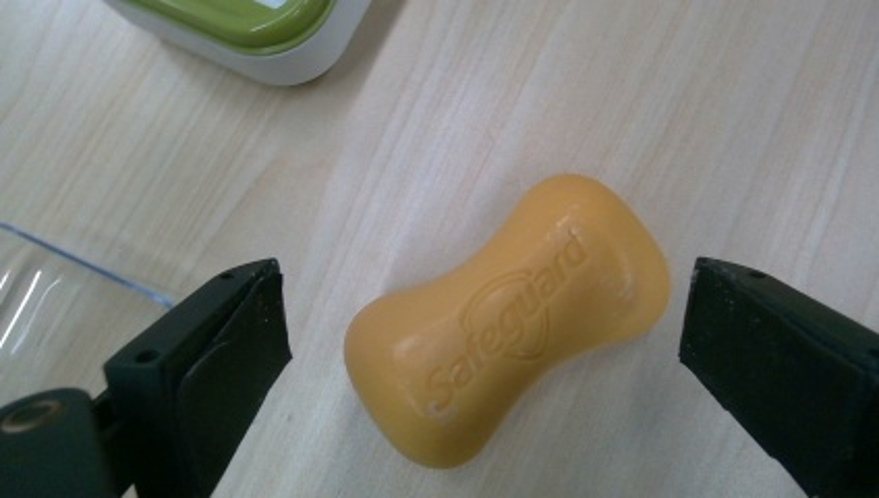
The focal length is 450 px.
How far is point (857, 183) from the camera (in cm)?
14.7
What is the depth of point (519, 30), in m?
0.160
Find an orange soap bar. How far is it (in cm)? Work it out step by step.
Location: (560, 289)
Edges: (371, 416), (638, 223)
Span in the image = √((638 - 371)² + (416 - 223)²) = 329 px
Physical span ≈ 9.2 cm
Depth = focal length · physical span / span in the image = 450 · 9.2 / 329 = 12.6 cm
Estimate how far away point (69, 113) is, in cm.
16.7
